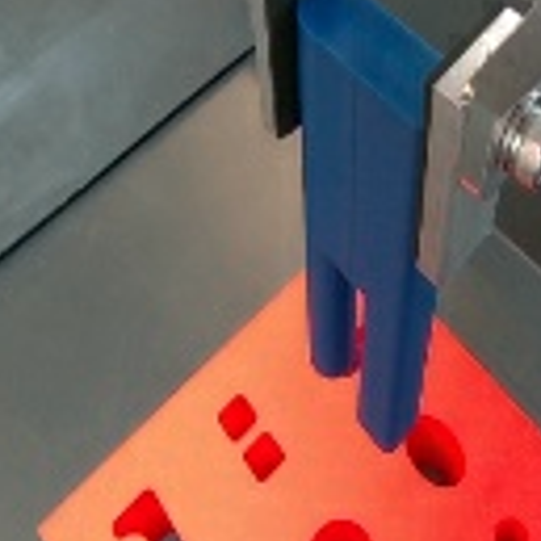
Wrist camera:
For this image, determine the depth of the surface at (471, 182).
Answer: 0.112 m
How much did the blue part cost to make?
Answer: The photo can't tell.
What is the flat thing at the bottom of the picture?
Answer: An orange-red board with holes
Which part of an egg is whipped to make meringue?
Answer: The egg white
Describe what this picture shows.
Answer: A gripper holds a blue two-pronged part above an orange-red board with holes of different shapes, on a grey surface.
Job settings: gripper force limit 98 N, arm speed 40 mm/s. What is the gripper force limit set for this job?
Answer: The gripper force limit is 98 N.
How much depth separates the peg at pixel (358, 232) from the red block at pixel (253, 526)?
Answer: 0.198 m
